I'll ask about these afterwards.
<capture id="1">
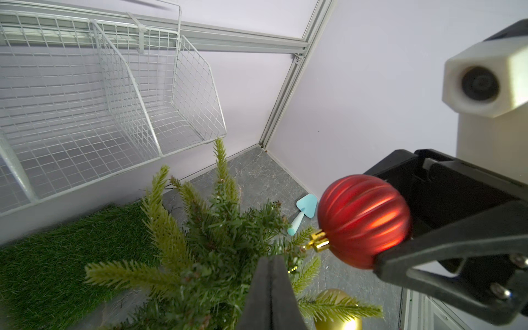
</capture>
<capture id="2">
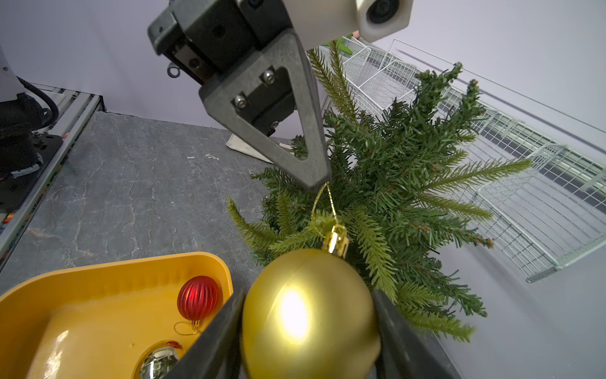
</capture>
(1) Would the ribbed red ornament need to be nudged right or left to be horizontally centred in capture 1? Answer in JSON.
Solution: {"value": "left"}
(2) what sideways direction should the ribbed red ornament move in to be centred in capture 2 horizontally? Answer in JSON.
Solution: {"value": "right"}
